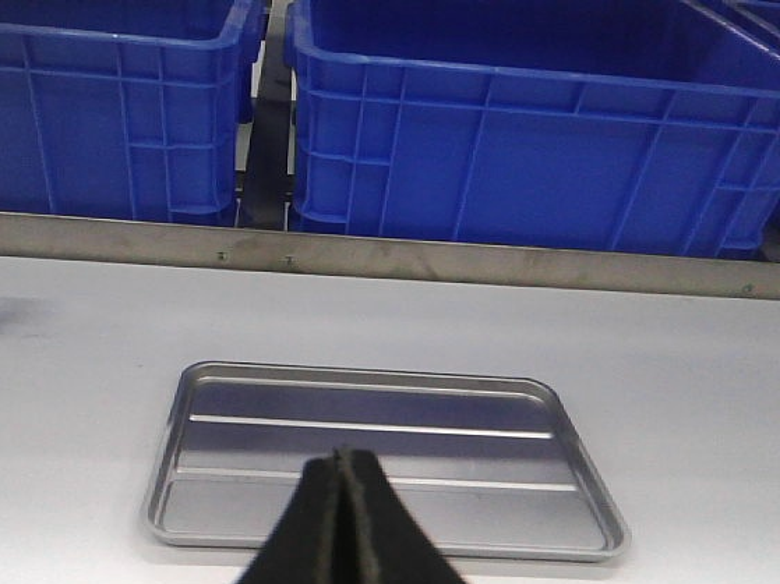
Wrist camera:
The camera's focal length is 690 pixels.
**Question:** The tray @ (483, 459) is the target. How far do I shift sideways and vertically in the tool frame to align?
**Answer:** right by 8.2cm / down by 14.1cm

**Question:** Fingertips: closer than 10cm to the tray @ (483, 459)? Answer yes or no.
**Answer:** no

